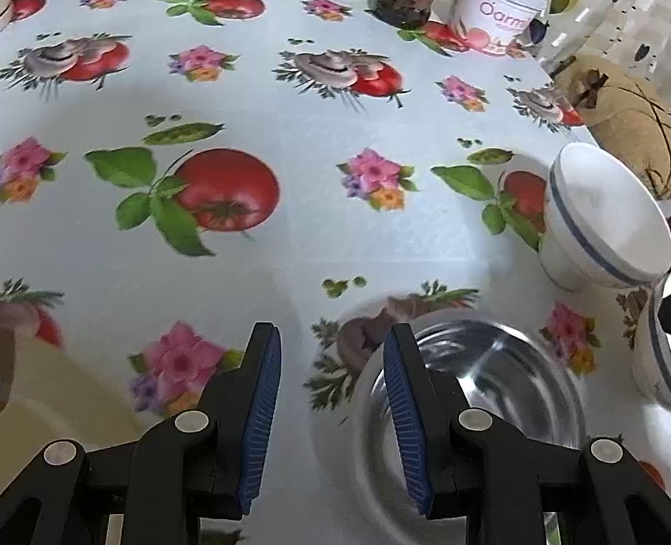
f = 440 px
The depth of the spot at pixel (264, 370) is 10.3 centimeters.
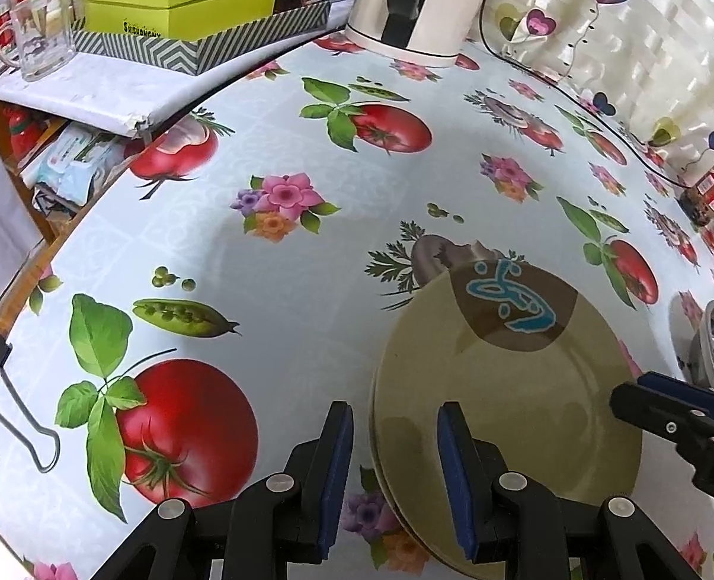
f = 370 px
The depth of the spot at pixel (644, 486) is 15.3 centimeters.
